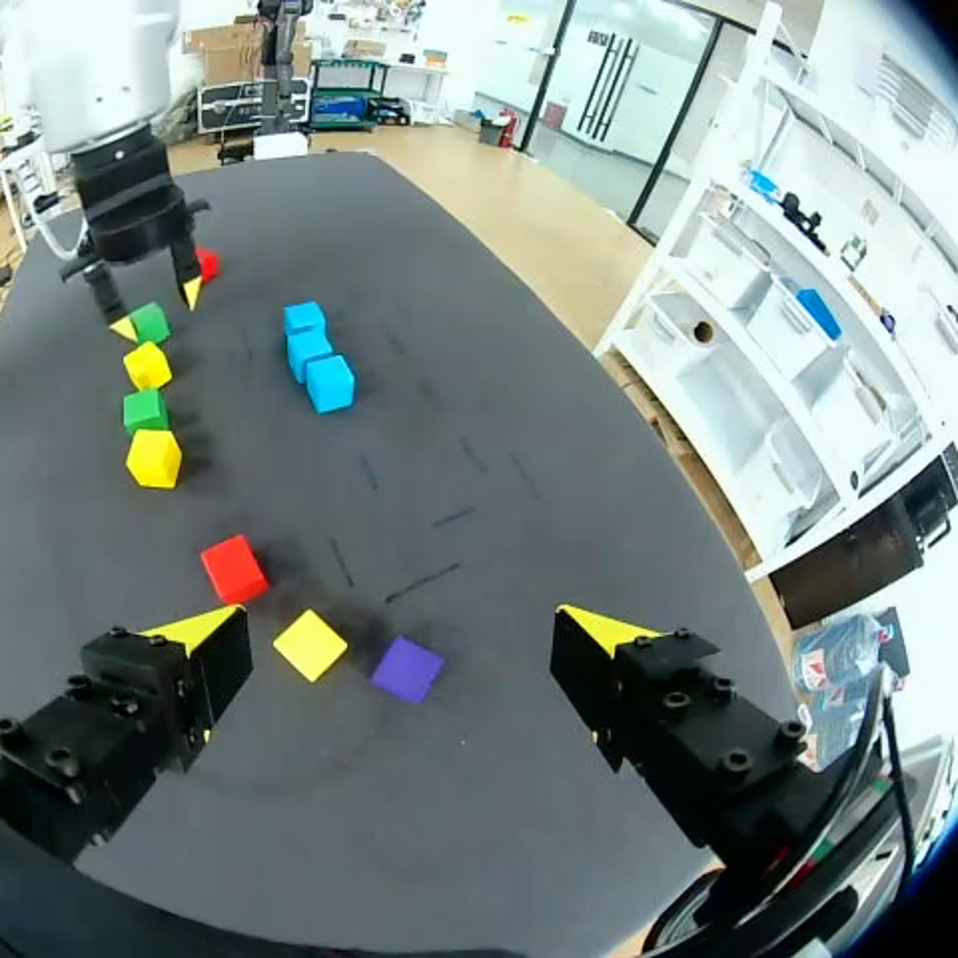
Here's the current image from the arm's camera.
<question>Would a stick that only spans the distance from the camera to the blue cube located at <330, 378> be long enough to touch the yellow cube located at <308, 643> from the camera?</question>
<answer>yes</answer>
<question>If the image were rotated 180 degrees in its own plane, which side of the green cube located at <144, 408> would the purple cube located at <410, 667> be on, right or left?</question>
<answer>left</answer>
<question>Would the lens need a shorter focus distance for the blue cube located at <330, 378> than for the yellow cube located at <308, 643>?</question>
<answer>no</answer>
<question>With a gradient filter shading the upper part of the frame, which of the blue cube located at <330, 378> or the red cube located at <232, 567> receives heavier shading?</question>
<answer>the blue cube</answer>
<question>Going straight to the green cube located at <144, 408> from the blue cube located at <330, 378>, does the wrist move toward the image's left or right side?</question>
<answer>left</answer>
